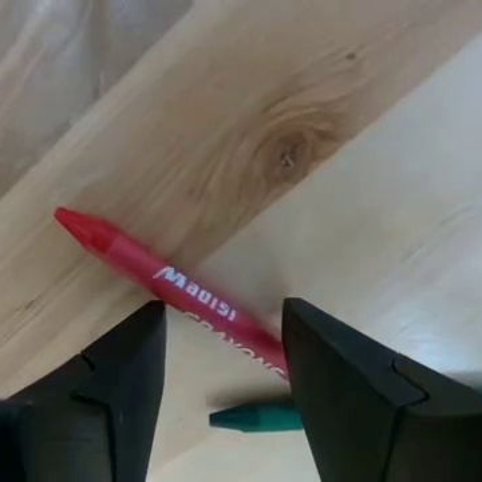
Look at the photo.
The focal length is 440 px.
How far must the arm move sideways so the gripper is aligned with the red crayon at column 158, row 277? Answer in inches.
0.7 left
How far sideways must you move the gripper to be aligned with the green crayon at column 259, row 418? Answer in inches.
0.4 right
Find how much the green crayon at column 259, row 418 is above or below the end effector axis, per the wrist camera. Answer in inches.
1.2 down
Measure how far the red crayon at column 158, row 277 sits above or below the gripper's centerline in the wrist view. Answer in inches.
0.5 up
